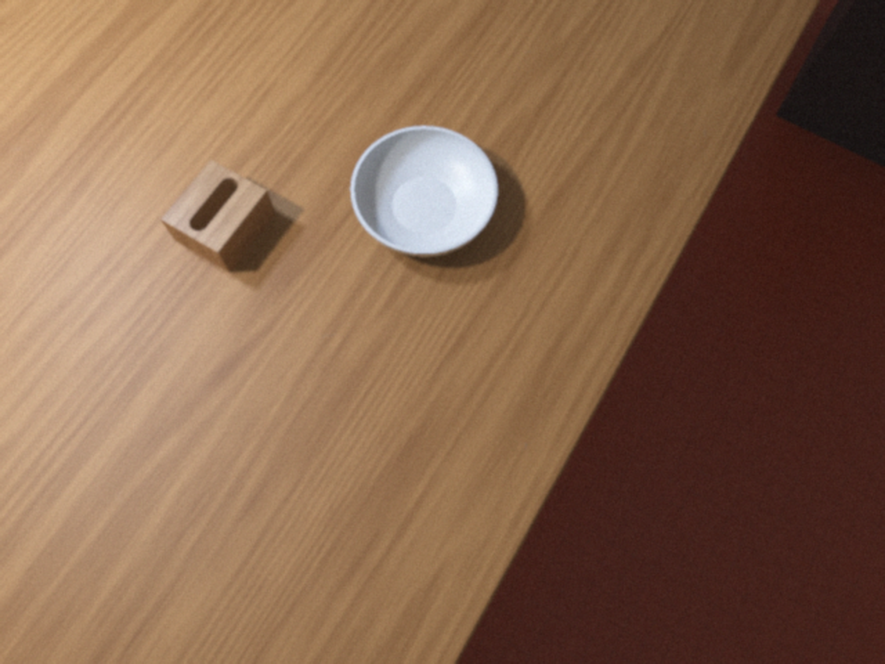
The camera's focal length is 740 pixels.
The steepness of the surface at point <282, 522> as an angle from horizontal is 0 deg.
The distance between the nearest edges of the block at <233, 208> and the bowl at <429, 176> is 64 millimeters.
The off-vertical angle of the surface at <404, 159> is 59 deg.
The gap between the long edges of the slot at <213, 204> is 15 millimeters.
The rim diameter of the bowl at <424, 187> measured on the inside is 110 millimeters.
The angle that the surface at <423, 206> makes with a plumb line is 90 deg.
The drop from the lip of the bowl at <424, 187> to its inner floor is 26 millimeters.
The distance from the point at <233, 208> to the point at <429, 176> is 162 millimeters.
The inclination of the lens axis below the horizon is 70 deg.
